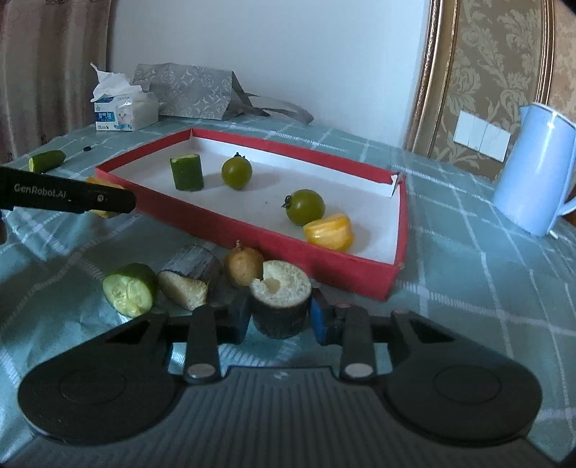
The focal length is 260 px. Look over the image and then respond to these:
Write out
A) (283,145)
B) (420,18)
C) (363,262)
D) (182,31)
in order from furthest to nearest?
1. (182,31)
2. (420,18)
3. (283,145)
4. (363,262)

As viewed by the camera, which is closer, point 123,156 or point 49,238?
point 49,238

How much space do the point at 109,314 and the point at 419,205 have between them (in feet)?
1.205

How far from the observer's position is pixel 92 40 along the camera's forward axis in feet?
2.419

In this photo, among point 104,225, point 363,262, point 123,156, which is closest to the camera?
point 363,262

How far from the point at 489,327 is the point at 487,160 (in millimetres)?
631

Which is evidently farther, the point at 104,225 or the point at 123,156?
the point at 123,156

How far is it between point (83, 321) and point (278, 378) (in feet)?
0.502

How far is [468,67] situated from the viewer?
1.539ft

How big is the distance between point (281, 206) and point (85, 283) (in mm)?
199

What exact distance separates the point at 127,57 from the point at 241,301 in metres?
1.248

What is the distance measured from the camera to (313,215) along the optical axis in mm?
239

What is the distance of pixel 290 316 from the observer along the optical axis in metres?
0.126

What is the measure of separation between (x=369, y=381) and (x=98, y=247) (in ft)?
0.737

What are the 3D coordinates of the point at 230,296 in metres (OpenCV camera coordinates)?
(-0.033, 0.046, 0.175)

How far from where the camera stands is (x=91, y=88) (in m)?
0.868

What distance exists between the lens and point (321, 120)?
0.774 m

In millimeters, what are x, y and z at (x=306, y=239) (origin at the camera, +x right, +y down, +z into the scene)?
(22, 9, 220)

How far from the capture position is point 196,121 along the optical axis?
0.554 m

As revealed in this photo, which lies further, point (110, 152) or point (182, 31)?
point (182, 31)

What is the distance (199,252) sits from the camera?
0.530 ft

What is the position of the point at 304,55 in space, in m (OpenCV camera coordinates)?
(0.074, -0.519, 0.687)

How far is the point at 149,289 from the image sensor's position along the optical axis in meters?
0.141
